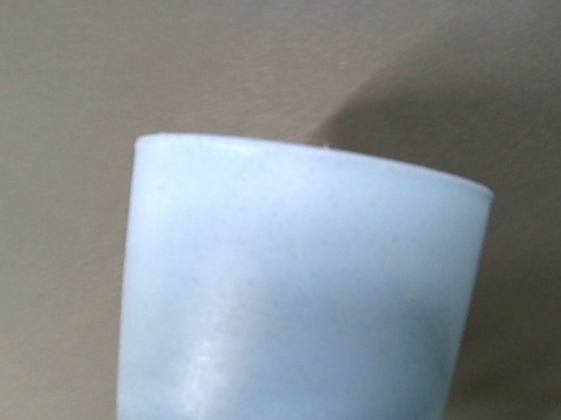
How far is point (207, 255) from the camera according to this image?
3.20 inches

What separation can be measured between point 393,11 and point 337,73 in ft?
0.08

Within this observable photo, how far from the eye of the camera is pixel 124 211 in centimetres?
20.6

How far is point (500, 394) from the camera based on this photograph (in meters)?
0.16

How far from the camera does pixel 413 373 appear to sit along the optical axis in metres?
0.09

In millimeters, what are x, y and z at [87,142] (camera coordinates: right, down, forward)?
(-75, -26, 204)

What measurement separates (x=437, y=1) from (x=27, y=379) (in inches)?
10.26

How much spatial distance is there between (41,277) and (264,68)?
15.0cm

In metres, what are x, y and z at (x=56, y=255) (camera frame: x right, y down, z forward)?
(-0.100, 0.021, 0.230)

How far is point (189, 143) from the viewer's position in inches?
3.22

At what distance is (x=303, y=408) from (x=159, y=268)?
0.03 metres

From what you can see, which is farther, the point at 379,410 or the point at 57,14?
the point at 57,14

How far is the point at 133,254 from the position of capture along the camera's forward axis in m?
0.10

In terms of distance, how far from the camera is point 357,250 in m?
0.08

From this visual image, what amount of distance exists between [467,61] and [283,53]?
0.183 ft

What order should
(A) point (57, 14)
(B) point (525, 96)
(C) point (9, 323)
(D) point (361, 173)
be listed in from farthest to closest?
(C) point (9, 323) → (A) point (57, 14) → (B) point (525, 96) → (D) point (361, 173)

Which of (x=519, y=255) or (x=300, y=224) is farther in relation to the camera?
(x=519, y=255)

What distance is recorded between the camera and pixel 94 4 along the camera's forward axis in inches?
7.27

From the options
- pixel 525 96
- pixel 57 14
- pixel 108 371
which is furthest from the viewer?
pixel 108 371

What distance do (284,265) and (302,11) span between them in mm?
103

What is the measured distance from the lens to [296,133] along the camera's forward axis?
6.55 inches

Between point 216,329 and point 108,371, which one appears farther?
point 108,371

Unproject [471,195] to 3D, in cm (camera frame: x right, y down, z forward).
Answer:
(3.3, -0.2, 8.6)
